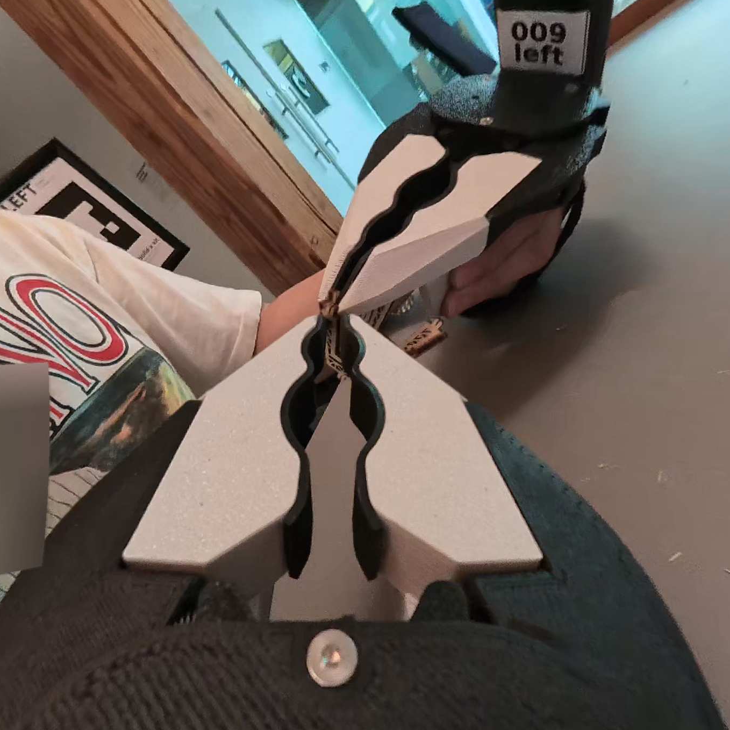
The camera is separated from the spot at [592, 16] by 17.6 centimeters.
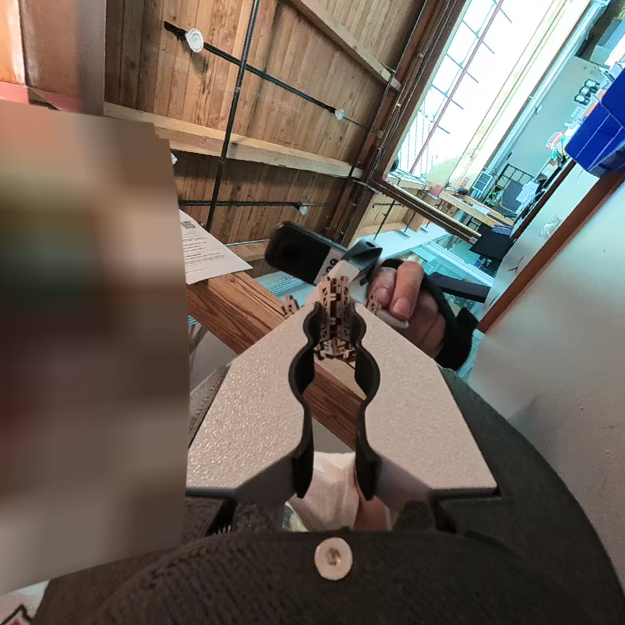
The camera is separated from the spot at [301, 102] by 385.4 centimeters.
